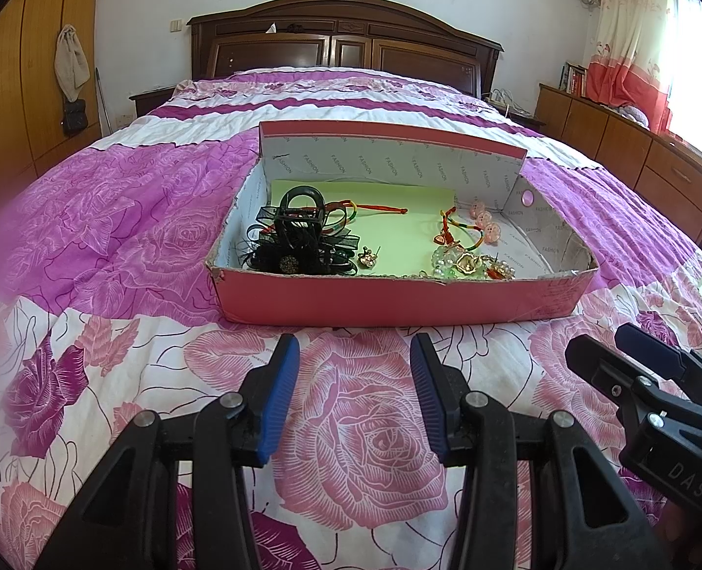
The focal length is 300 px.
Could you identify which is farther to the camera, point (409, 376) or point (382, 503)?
point (409, 376)

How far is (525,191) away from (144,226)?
0.40m

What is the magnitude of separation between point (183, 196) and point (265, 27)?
176.4 centimetres

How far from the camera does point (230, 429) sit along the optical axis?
69 mm

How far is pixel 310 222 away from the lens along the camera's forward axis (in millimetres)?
196

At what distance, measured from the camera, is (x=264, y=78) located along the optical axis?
111.7 centimetres

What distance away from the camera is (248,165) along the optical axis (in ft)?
1.09

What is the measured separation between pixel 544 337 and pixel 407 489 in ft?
0.47

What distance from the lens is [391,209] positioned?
0.932 ft

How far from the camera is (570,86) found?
1.45 m

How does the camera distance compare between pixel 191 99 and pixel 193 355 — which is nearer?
pixel 193 355

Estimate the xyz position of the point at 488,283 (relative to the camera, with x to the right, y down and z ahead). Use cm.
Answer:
(7.7, 0.0, 15.7)

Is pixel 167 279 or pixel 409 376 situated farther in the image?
pixel 167 279

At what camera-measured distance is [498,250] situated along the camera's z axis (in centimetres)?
25.5

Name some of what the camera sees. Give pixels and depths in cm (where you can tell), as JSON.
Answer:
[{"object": "gold earring", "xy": [369, 257], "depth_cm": 22.8}, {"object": "dark wooden headboard", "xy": [347, 35], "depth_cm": 133.5}, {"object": "pink cardboard box", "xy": [396, 300], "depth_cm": 16.5}, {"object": "bow", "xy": [298, 236], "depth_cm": 20.0}, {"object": "clear bead bracelet", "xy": [447, 261]}]

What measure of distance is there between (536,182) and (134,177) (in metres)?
0.62

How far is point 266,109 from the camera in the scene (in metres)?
0.60

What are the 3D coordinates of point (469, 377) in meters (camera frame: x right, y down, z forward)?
(0.068, 0.054, 0.159)
